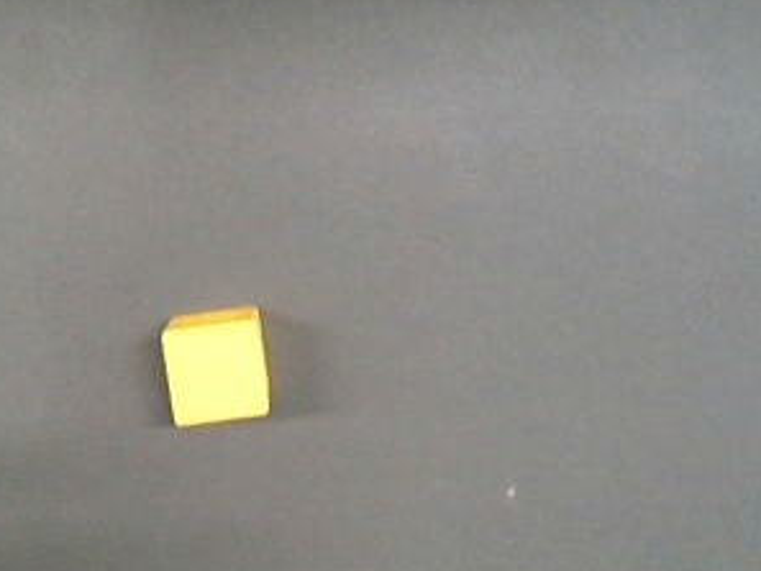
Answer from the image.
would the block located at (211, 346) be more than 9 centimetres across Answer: no
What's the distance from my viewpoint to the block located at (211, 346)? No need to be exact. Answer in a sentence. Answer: Seen from the camera, the block located at (211, 346) lies at a depth of 51 centimetres.
